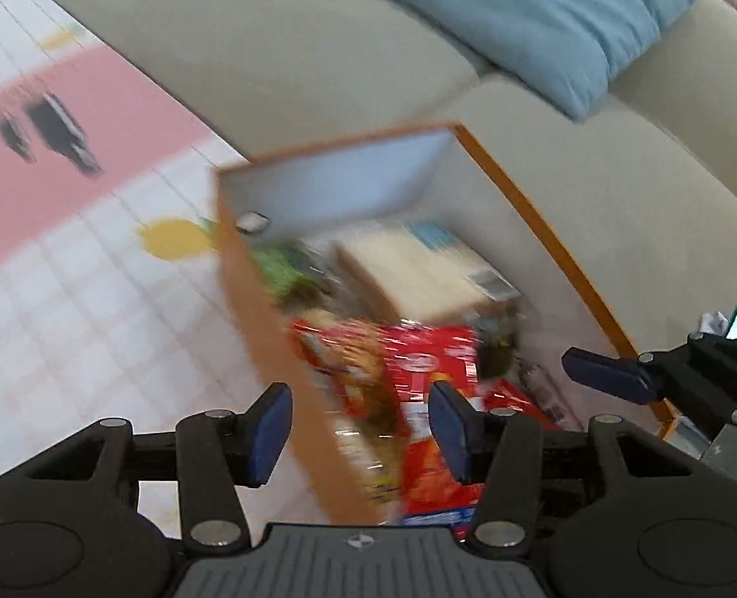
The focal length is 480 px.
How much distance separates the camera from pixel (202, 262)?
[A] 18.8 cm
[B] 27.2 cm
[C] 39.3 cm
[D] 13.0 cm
C
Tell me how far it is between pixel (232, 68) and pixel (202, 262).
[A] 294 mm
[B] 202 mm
A
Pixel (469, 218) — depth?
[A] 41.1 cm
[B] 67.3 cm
A
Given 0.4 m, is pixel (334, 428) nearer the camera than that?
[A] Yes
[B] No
A
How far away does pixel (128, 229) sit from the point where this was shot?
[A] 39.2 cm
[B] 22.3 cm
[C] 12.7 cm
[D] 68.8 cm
A
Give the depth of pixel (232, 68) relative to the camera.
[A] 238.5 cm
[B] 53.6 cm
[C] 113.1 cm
B
